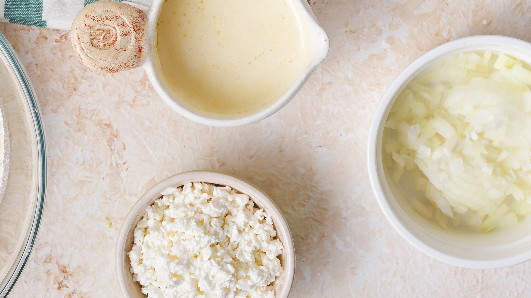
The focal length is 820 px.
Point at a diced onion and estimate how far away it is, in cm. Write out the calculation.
Pixel: (477, 141)
Edges: (428, 69), (525, 214)
Apparent span = sqrt((525 - 428)^2 + (214 - 69)^2) = 174 px
Actual span: about 8.8 cm
Distance from the camera = focal length * actual span / apparent span = 820 * 8.8 / 174 = 41.5 cm
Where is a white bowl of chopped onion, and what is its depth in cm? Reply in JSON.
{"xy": [485, 152], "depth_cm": 40.8}
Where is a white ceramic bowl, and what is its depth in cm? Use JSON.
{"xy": [530, 225], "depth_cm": 41.5}
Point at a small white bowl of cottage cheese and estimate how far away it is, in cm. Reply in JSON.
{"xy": [205, 259], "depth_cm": 40.2}
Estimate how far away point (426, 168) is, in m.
0.415
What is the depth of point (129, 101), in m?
0.448
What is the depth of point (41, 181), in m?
0.430
